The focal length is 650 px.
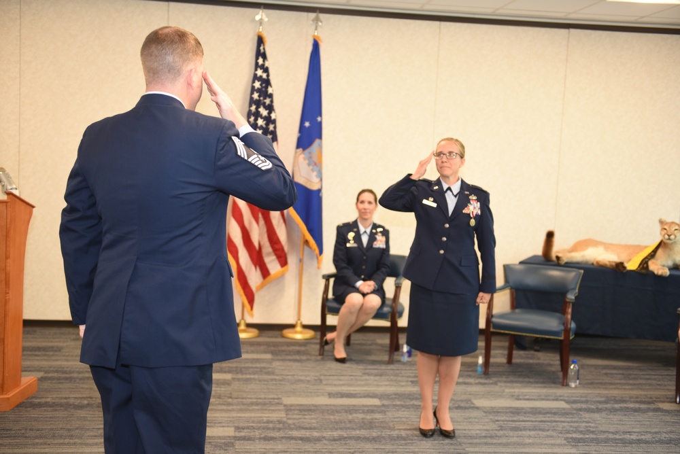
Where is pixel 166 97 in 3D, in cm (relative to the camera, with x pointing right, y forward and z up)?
(-49, 181, 36)

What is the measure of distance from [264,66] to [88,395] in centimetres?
332

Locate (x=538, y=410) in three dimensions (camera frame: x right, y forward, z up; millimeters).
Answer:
(1350, 4402, -1253)

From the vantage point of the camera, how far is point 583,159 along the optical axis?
6.73 metres

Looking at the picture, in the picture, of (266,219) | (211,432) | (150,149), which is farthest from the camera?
(266,219)

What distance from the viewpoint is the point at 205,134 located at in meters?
1.76

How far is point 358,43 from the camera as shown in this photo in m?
6.43

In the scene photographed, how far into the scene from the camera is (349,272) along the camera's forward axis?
5566mm

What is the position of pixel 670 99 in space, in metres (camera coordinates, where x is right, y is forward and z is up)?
(3.44, 6.73, 1.33)

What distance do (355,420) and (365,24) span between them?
401cm

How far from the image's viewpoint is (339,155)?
650cm

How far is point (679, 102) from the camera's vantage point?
6.74 meters

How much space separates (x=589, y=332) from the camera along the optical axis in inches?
227

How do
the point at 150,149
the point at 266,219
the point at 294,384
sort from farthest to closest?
the point at 266,219
the point at 294,384
the point at 150,149

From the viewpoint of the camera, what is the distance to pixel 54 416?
12.6 feet

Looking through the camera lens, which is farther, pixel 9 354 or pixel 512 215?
pixel 512 215

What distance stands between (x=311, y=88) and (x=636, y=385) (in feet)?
12.6

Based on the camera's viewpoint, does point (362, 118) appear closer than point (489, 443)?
No

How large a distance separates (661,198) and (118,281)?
6.41 metres

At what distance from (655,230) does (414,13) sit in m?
3.37

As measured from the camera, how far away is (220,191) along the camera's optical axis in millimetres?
1845

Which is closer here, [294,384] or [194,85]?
[194,85]

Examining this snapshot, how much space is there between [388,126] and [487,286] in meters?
3.08
